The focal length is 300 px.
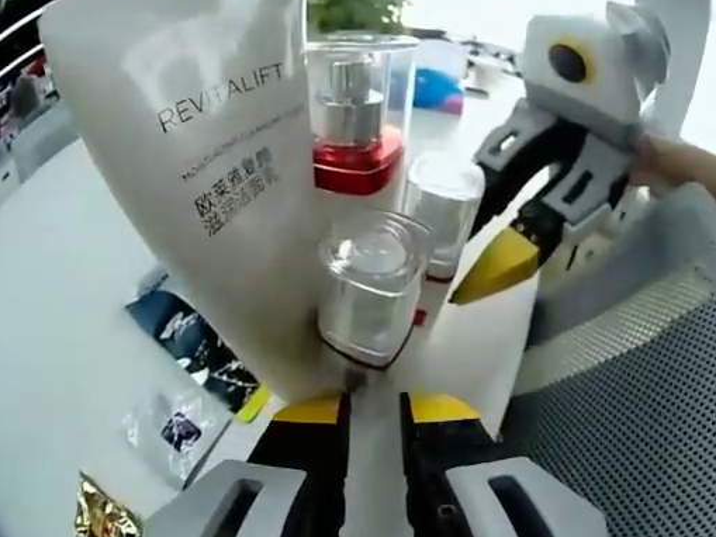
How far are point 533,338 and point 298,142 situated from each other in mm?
223

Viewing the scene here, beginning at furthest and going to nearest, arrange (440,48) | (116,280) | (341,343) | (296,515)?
(440,48) → (116,280) → (341,343) → (296,515)

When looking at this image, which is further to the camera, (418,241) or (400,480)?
(400,480)

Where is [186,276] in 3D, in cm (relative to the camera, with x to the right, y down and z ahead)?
(-3.5, 0.2, 5.4)

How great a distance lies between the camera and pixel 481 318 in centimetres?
19.9

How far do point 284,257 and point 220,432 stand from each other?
13.2 centimetres

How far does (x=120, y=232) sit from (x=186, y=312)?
0.549 ft

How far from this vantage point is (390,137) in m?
0.093

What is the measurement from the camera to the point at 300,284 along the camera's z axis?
0.085 m

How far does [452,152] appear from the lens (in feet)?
1.210

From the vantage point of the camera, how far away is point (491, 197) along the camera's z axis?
0.501 feet

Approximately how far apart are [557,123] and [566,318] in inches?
5.55

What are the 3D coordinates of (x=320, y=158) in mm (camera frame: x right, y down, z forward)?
(-12, -33, 86)

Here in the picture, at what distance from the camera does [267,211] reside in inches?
2.56

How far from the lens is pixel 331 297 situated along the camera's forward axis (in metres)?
0.081

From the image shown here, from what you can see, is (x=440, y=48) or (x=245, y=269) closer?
(x=245, y=269)

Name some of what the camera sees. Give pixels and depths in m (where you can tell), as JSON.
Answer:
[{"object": "red-collared pump bottle", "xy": [358, 117], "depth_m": 0.081}, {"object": "gold wrapper", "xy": [107, 532]}, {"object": "clear cap", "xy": [370, 284]}, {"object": "white table", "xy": [40, 286]}, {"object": "white REVITALIFT tube", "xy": [208, 159], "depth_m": 0.046}]

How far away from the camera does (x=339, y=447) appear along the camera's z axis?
0.078 metres
